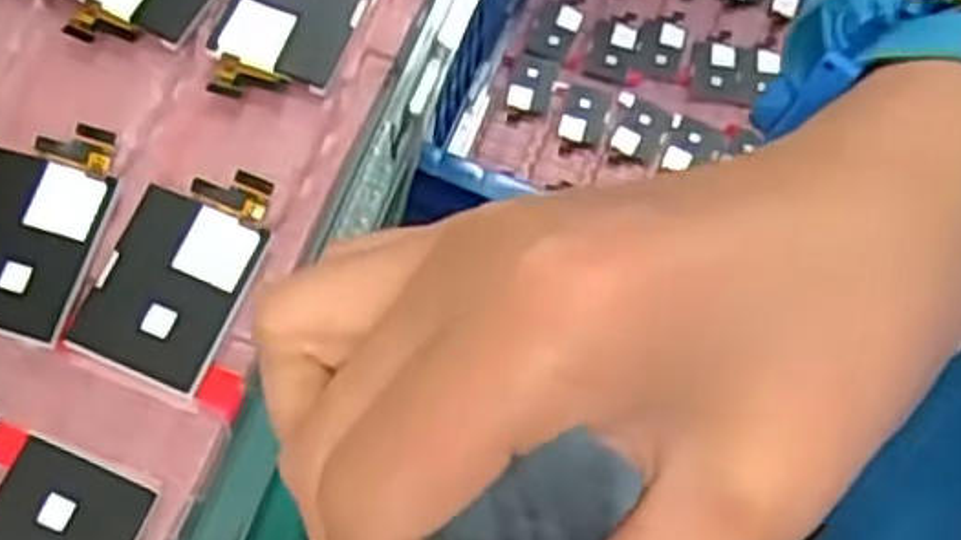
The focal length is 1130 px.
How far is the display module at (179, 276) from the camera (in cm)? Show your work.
Edges: (211, 203), (126, 369)
Actual size ≈ 4.7 cm
Size in the image = sqrt((211 - 126)^2 + (369 - 203)^2) = 186 px
Depth = focal length * actual size / size in the image = 1130 * 4.7 / 186 = 28.6 cm
